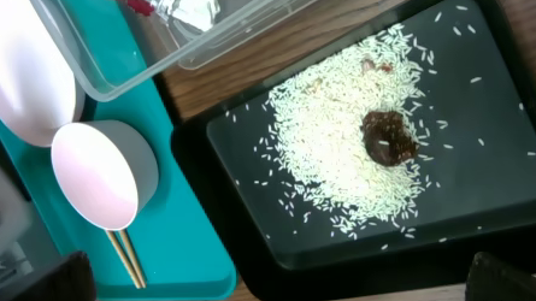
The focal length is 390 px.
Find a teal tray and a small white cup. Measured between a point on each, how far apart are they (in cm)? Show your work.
Teal tray: at (187, 264), depth: about 45.2 cm
Small white cup: at (104, 159), depth: about 40.9 cm
Offset across the image: about 14.7 cm
Depth offset = 45.2 - 40.9 = 4.3 cm
Distance = sqrt(offset across the image^2 + depth offset^2) = sqrt(14.7^2 + 4.3^2) = 15.3 cm
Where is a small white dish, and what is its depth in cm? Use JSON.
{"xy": [34, 93], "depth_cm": 46.0}
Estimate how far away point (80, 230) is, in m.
0.53
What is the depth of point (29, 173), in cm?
52.9
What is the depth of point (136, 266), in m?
0.49
